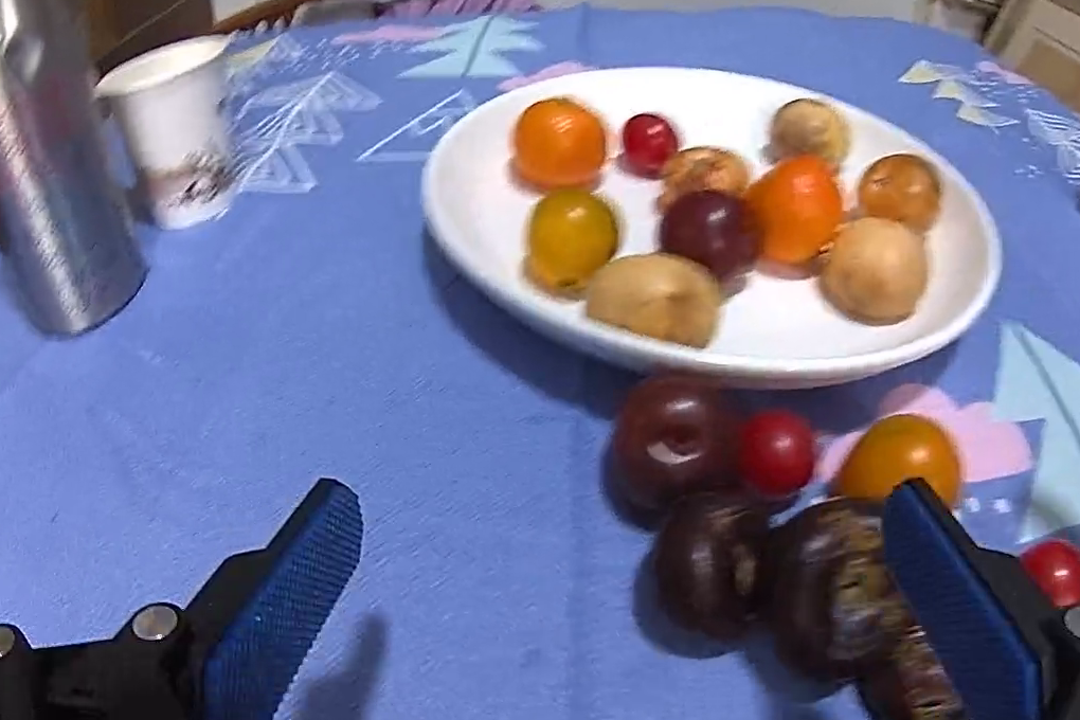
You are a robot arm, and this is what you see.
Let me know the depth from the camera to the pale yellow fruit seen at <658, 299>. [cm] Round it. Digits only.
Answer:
19
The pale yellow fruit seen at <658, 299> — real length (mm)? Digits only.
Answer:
41
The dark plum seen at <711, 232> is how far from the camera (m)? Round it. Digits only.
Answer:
0.23
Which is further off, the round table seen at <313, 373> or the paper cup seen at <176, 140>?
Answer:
paper cup
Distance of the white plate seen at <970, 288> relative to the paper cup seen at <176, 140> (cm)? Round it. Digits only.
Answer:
36
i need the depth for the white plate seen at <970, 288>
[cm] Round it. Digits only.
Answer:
23
